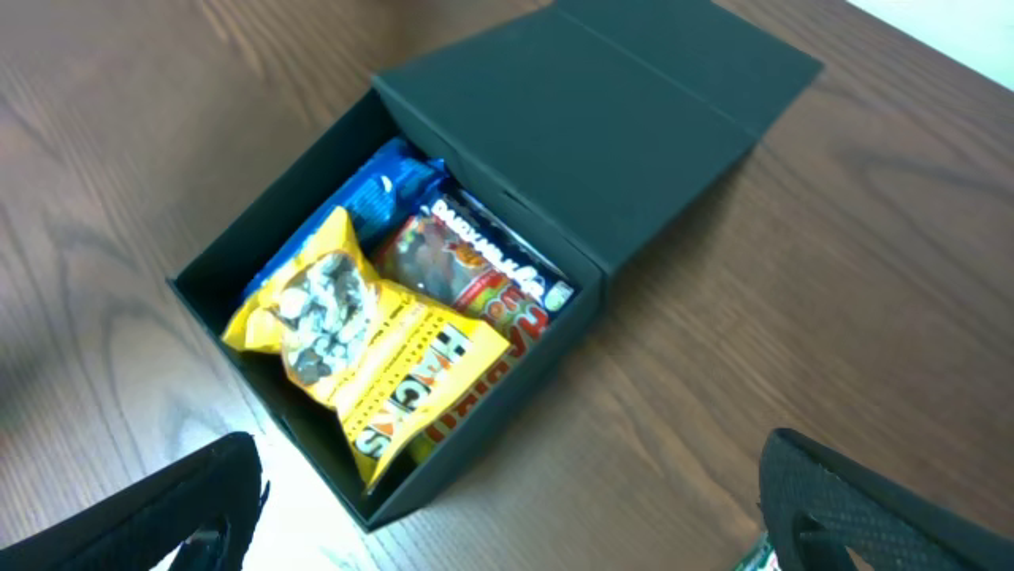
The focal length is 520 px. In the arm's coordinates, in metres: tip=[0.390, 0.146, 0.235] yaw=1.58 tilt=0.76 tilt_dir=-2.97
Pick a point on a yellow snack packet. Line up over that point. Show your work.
Yellow snack packet: pixel (385, 356)
Where the gripper would land: (562, 457)
Error right in the image ≈ -0.097 m
Error up in the image ≈ 0.056 m
Image right, in the arm's axes = (cos(yaw), sin(yaw)) = (cos(1.58), sin(1.58)) = (-0.009, 1.000)
Image up, in the arm's axes = (-sin(yaw), cos(yaw)) = (-1.000, -0.009)
Move = error right × image right + error up × image up = -0.097 × (-0.009, 1.000) + 0.056 × (-1.000, -0.009) = (-0.055, -0.098) m
New position = tip + move = (0.390, 0.146) + (-0.055, -0.098) = (0.335, 0.048) m
Distance to move = √((-0.055)² + (-0.098)²) = 0.112 m
Lined up already (within 0.02 m)? 0.112 ≥ 0.02, so no
